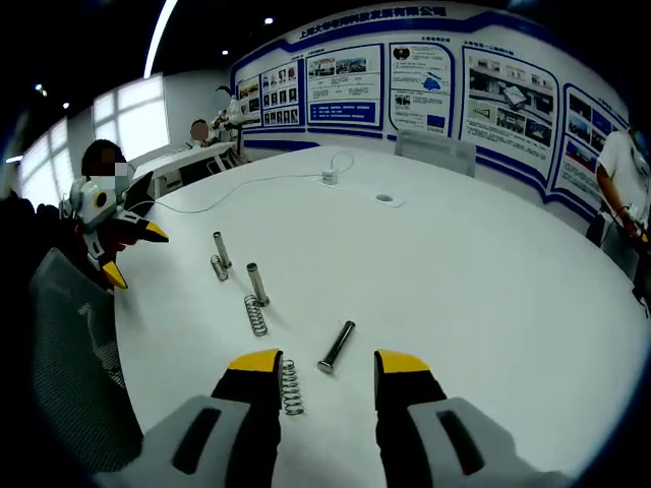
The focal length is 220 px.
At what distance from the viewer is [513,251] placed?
32.3 cm

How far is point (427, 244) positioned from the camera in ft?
1.12

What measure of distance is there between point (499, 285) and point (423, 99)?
2.06 meters

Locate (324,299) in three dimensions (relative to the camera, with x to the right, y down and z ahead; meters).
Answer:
(-0.005, 0.058, 0.252)

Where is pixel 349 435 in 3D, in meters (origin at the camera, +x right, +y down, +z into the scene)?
(0.016, 0.150, 0.126)

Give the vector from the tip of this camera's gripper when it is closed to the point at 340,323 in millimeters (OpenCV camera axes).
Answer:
(8, 17, 98)

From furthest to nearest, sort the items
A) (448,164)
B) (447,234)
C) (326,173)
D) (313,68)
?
(313,68)
(448,164)
(326,173)
(447,234)

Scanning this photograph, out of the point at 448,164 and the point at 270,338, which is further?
the point at 448,164

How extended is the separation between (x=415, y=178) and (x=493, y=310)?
55.5 cm

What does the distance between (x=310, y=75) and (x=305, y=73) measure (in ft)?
0.38

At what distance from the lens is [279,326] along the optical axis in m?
0.22

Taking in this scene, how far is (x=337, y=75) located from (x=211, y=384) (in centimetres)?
286.8

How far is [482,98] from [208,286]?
7.223 ft

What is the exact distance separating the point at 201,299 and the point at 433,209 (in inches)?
19.35

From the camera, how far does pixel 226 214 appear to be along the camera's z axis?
44.8 centimetres

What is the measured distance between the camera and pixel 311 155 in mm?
941

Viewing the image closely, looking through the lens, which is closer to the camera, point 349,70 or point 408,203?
point 408,203

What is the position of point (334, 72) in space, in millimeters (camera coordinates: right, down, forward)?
(57, -2166, 1941)

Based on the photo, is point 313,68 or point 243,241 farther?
point 313,68

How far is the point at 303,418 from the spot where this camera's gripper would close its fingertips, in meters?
0.08

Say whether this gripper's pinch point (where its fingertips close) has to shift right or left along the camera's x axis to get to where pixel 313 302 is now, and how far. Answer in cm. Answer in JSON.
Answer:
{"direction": "left", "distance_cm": 2.2}

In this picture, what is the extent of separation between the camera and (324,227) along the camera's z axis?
389 mm

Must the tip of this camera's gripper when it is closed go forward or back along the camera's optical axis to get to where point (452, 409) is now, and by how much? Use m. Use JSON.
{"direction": "back", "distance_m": 0.077}

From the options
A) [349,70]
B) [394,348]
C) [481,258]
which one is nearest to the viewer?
[394,348]

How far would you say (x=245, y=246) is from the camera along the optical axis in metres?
0.34

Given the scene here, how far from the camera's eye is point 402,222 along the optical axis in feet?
1.33

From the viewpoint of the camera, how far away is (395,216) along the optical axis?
1.399 feet
